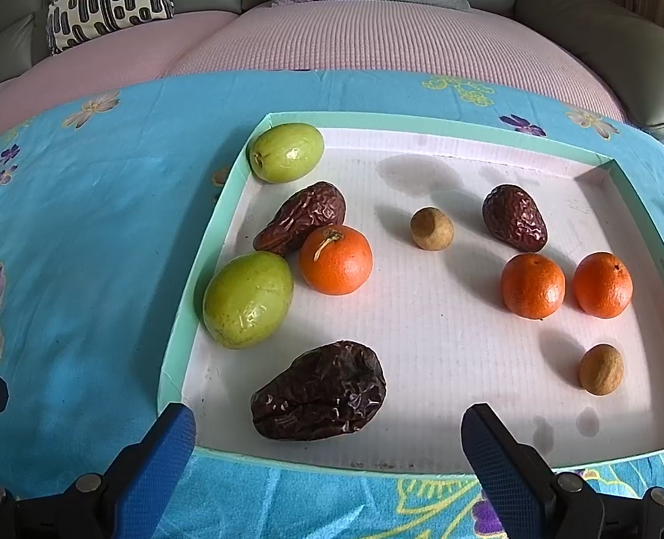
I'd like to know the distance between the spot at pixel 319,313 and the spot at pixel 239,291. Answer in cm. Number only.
5
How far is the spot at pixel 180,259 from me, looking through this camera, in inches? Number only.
8
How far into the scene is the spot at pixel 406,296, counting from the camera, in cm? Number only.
19
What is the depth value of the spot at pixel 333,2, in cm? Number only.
59
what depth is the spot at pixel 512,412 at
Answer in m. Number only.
0.15
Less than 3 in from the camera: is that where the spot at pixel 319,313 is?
No
